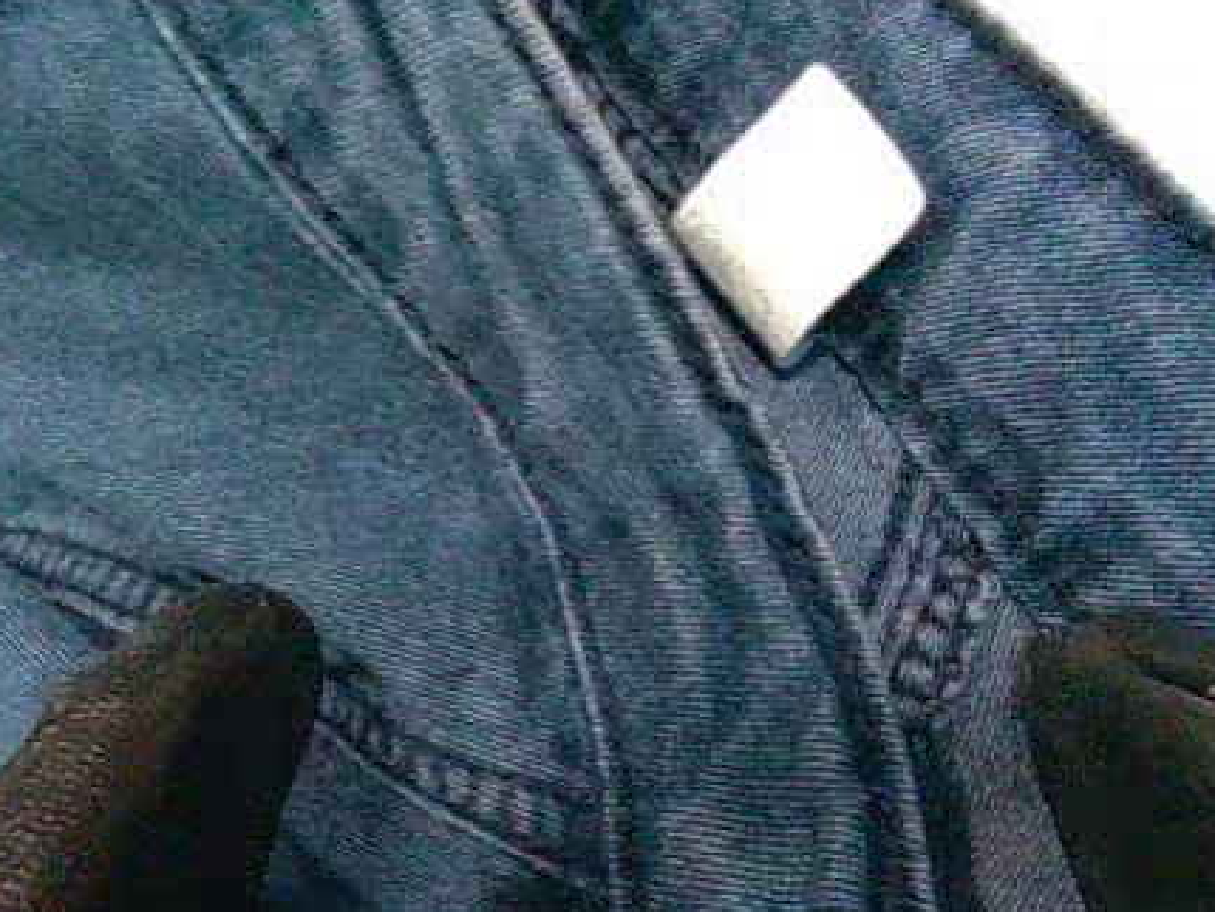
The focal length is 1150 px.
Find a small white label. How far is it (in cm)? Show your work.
Location: (800, 208)
Edge pixels: (723, 290), (881, 131)
Apparent span = sqrt((881 - 723)^2 + (290 - 131)^2) = 224 px
Actual span: about 2.0 cm
Depth = focal length * actual span / apparent span = 1150 * 2.0 / 224 = 10.3 cm
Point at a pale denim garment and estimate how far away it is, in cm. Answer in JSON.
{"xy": [171, 236], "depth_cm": 12.5}
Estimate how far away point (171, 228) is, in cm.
12.5
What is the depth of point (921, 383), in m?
0.11
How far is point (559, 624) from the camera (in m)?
0.12
